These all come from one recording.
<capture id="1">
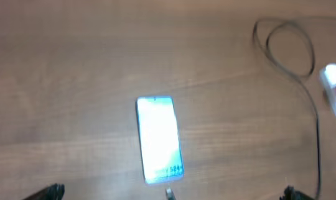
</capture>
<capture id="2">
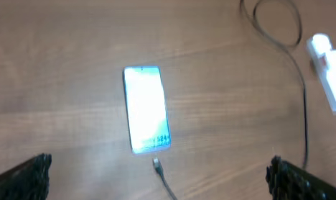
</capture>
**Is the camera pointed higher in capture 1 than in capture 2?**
yes

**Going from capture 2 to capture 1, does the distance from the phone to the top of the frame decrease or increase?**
increase

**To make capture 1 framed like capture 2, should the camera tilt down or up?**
down

